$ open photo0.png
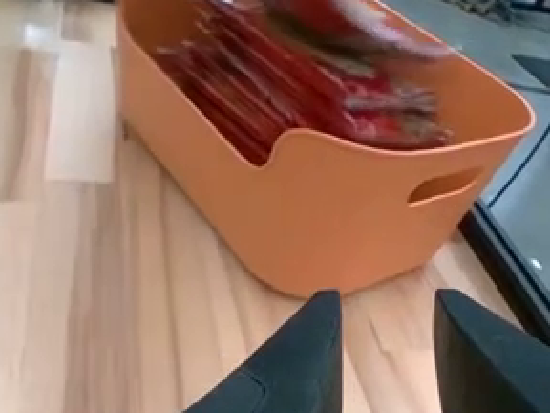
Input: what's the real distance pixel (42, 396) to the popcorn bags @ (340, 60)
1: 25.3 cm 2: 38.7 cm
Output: 1
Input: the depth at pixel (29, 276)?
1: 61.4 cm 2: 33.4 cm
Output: 2
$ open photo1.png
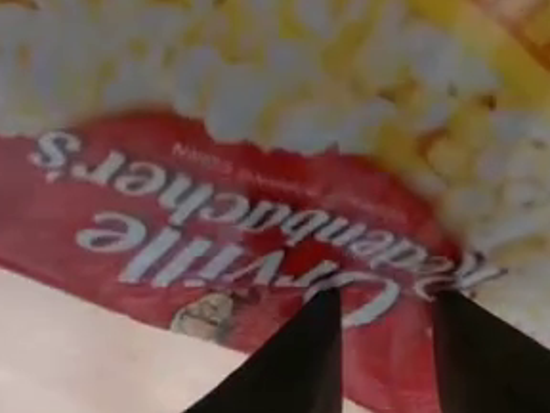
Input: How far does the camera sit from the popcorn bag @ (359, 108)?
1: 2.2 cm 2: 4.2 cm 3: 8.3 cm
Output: 3
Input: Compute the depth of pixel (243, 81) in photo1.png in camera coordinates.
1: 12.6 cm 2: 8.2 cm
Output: 2
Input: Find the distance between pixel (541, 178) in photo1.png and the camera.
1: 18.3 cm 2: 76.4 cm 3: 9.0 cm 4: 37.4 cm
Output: 3
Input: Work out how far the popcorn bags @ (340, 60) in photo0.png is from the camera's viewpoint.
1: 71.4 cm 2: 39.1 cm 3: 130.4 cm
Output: 2
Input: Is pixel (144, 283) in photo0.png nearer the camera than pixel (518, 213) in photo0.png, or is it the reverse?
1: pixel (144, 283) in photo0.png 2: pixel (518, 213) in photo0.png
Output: 1
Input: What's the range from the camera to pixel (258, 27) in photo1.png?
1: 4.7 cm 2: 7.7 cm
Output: 2
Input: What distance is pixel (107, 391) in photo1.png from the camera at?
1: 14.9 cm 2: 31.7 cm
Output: 1
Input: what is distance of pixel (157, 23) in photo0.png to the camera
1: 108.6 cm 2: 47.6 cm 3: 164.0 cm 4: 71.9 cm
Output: 2
